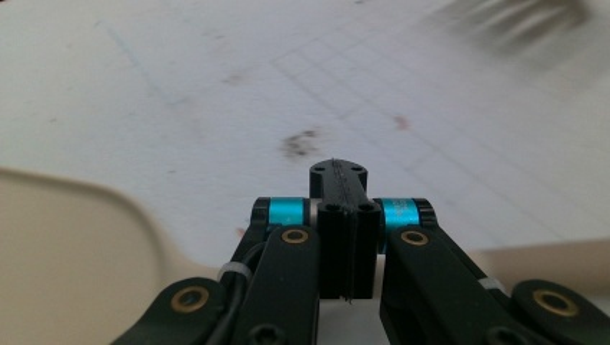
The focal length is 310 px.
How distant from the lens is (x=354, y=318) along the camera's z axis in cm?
11.0

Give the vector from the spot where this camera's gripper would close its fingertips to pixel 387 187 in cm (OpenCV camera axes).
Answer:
(2.8, 0.0, 3.0)

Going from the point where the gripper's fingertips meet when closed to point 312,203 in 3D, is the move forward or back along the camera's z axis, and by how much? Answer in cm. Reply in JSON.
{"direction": "back", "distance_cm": 3.6}

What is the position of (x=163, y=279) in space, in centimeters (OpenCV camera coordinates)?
(-5.7, 4.3, 12.5)

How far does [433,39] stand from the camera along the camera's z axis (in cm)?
21.1

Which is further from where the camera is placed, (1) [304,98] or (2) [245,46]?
(2) [245,46]

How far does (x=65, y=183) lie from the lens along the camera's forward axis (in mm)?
159

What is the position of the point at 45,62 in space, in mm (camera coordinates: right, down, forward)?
(-192, -81, 229)

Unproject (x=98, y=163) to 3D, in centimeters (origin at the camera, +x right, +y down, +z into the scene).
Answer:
(-11.1, -0.5, 16.6)

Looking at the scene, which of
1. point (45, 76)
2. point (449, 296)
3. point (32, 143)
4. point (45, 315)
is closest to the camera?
point (449, 296)

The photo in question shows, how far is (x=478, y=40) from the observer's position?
20.7 cm

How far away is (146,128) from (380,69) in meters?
0.145

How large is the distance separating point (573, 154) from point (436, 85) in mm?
75

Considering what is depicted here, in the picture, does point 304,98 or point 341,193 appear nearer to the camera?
point 341,193

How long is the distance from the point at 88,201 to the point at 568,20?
0.317 metres

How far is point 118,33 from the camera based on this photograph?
24.7 centimetres

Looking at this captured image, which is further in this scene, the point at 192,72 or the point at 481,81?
the point at 192,72

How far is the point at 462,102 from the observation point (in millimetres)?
173

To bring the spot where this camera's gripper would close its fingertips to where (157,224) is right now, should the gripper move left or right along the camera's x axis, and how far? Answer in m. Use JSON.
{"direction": "left", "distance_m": 0.076}

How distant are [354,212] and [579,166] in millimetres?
137

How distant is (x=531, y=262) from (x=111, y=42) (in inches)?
11.61

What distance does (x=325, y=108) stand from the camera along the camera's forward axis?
0.583 ft

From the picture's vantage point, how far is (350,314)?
110mm

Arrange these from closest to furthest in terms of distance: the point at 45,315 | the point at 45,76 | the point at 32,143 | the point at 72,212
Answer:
1. the point at 45,315
2. the point at 72,212
3. the point at 32,143
4. the point at 45,76

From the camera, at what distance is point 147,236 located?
0.137 m

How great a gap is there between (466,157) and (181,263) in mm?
139

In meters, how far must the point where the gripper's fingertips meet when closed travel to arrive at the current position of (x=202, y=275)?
0.062
